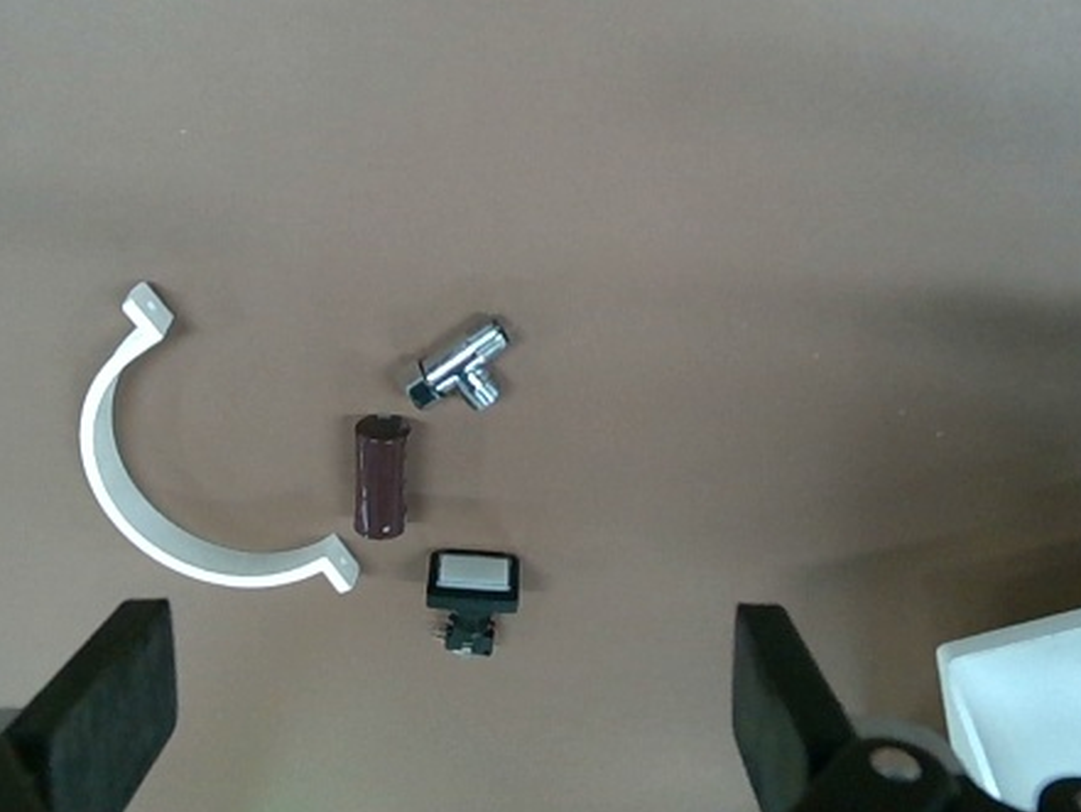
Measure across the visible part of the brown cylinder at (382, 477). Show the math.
Physical size ≈ 6.6 cm
Edges: (382, 415), (382, 538)
Size in pixels = 538 - 415 = 123 px
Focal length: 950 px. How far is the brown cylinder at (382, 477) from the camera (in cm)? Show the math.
Distance from the camera = focal length * physical size / size in pixels = 950 * 6.6 / 123 = 51.0 cm
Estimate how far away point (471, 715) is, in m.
0.58
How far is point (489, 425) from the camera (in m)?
0.52
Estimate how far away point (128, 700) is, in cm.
13.5
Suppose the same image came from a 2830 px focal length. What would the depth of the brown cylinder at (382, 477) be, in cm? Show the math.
Distance from the camera = focal length * physical size / size in pixels = 2830 * 6.6 / 123 = 151.9 cm
